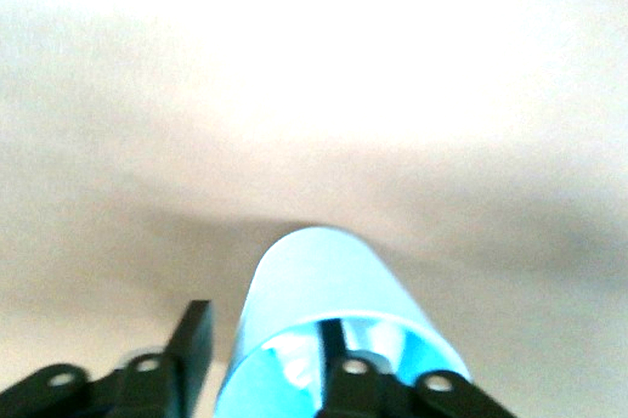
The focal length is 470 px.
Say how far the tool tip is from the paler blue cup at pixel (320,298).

4.1 centimetres.

